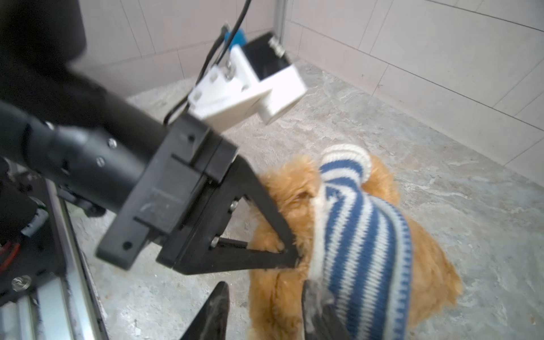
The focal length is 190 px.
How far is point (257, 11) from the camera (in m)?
0.626
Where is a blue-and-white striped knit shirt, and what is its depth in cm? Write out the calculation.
Position in the image: (361, 257)
Edge pixels: (314, 239), (411, 245)
Span in pixels = √((411 - 314)² + (245 - 239)²) = 97 px
Physical span ≈ 5.5 cm
Depth = focal length · physical span / span in pixels = 190 · 5.5 / 97 = 10.8 cm
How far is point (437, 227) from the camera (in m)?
0.316
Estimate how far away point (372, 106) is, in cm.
51.4
